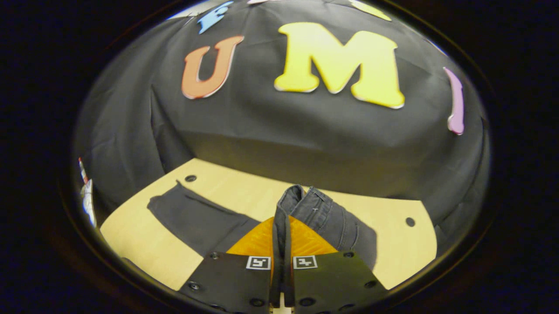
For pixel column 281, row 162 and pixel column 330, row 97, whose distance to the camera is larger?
Pixel column 281, row 162

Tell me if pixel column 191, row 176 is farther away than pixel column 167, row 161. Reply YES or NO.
NO

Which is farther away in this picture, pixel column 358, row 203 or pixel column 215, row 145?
Pixel column 215, row 145

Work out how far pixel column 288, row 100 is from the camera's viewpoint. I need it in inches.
Around 13.5 in

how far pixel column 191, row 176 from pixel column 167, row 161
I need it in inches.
Around 11.4 in

